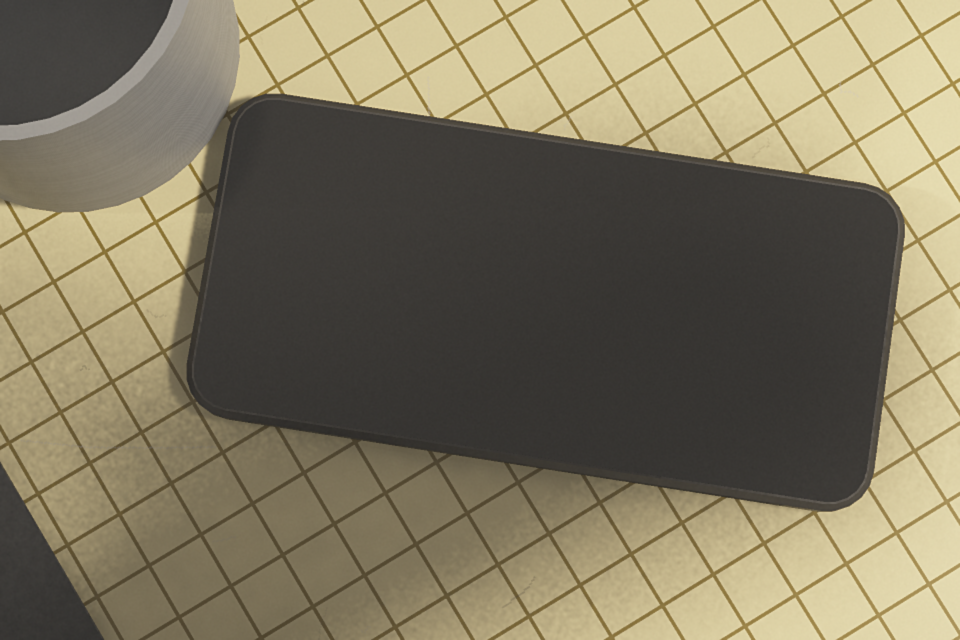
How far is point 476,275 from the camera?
1.556ft

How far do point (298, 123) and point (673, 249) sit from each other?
0.09 meters

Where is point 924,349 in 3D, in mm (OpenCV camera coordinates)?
(103, 7, 481)

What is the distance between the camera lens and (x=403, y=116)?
48.0 cm

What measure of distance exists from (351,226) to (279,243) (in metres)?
0.02

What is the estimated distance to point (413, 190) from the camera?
477mm

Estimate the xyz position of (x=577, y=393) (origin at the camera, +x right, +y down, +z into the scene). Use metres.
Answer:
(0.022, 0.017, 0.471)

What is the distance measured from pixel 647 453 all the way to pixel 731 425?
20mm

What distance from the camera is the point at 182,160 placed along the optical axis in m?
0.48

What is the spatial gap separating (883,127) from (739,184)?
0.04 meters

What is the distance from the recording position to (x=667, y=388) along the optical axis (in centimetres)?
47.1

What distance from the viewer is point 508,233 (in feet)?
1.56

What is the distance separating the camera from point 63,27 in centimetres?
48.6

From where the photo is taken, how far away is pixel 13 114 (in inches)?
19.03

